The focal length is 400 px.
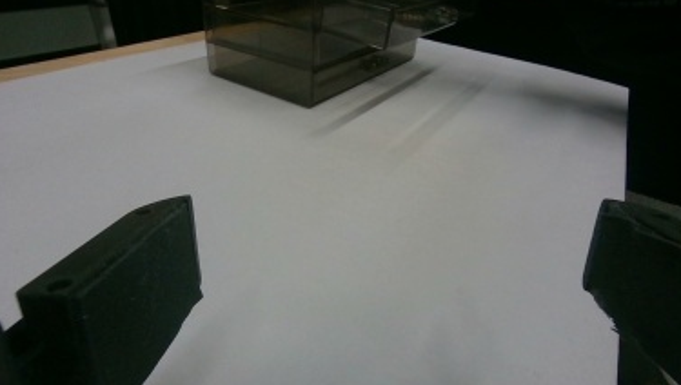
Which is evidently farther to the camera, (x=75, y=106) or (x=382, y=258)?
(x=75, y=106)

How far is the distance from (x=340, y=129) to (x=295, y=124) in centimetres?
4.0

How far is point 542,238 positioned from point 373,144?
146 millimetres

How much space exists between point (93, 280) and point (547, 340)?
18.6 centimetres

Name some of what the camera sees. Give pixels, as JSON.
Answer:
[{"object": "smoky clear plastic drawer box", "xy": [315, 48]}]

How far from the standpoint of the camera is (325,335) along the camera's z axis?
0.568 ft

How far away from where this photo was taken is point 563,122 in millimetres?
391

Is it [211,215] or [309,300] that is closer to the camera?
[309,300]

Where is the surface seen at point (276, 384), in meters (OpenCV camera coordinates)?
(-0.025, 0.075, 0.154)

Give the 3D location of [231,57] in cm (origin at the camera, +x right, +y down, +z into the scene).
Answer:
(-10.8, -13.4, 39.5)

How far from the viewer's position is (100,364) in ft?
0.207

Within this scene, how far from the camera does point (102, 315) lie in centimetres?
6.3

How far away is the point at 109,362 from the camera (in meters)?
0.065

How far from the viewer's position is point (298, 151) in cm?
30.5

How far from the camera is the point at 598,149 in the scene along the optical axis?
0.348 metres

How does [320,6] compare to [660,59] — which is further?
[660,59]

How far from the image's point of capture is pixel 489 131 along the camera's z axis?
0.362m

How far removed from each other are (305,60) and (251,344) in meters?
0.258
